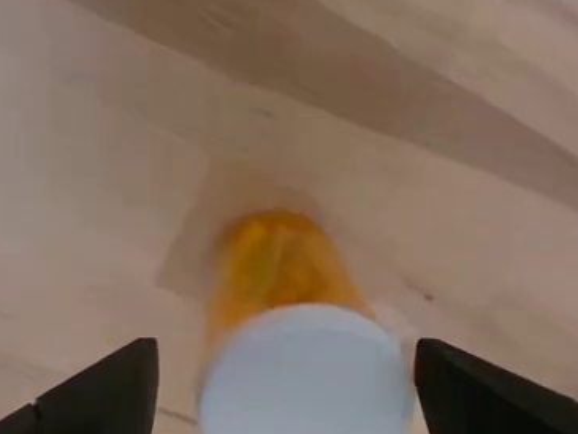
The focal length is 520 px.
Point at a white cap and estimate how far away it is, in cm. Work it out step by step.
Location: (306, 398)
Endpoints: (201, 397), (414, 397)
Size in pixels = 414 - 201 = 213 px
True size ≈ 4.3 cm
Distance = focal length * true size / size in pixels = 520 * 4.3 / 213 = 10.5 cm
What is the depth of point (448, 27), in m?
0.14
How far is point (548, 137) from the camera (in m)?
0.15
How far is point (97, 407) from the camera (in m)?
0.07
